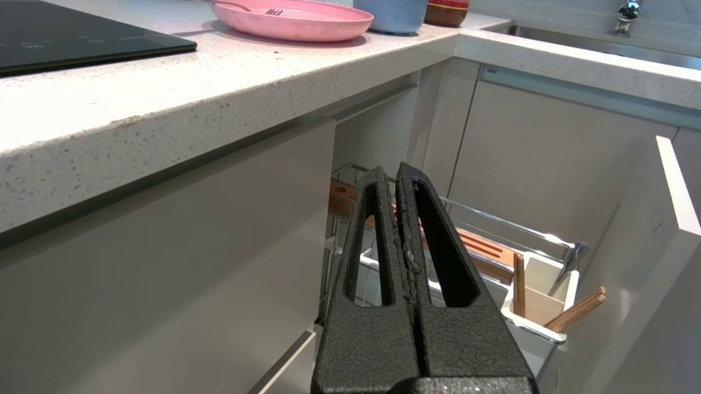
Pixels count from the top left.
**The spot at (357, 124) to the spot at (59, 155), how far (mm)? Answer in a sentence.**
The vector from the spot at (357, 124) to the spot at (59, 155) has a length of 620 millimetres.

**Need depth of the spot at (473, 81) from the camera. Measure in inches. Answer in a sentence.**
From the viewpoint of this photo, the spot at (473, 81) is 29.2 inches away.

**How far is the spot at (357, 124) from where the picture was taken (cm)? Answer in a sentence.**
The spot at (357, 124) has a depth from the camera of 80.0 centimetres.

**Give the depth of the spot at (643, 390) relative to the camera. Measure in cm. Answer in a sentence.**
The distance between the lens and the spot at (643, 390) is 81.8 centimetres.

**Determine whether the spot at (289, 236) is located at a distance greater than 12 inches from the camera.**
yes

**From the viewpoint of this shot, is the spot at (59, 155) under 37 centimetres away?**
yes

